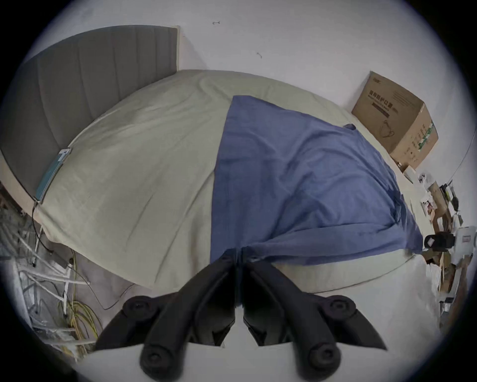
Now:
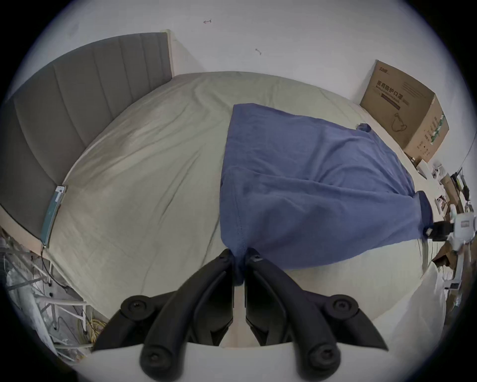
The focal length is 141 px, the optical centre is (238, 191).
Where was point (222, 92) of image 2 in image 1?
[223, 86]
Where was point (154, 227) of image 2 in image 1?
[159, 171]
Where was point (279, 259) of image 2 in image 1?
[265, 200]
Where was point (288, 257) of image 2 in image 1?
[273, 199]
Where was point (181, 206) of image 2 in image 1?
[184, 157]
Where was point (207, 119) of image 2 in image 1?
[209, 103]
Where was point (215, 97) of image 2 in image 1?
[217, 89]
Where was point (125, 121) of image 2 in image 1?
[133, 101]
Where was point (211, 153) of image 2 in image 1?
[212, 126]
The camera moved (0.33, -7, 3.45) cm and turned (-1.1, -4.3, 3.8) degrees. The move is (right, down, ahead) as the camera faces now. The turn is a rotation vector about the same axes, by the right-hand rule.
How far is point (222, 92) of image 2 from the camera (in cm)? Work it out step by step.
Match in image 1: (223, 86)
Lens distortion: too large to triangulate
Depth by eye ≈ 41.5 cm
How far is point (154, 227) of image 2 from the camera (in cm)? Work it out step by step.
Match in image 1: (159, 171)
Lens distortion: too large to triangulate
Depth by eye ≈ 15.5 cm
